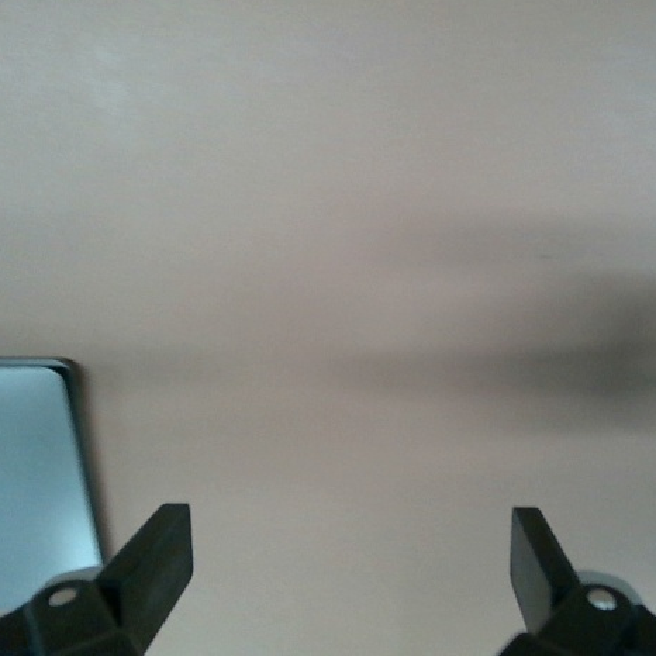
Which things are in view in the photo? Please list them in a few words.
Two black gripper jaws, a dark-edged flat panel, a pale surface

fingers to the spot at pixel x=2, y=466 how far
361 mm, roughly.

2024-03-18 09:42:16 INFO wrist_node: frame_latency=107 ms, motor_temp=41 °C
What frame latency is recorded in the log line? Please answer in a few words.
107 ms

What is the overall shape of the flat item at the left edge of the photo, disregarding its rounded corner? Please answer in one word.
Rectangular

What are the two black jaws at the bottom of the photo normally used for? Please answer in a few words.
Gripping and holding objects

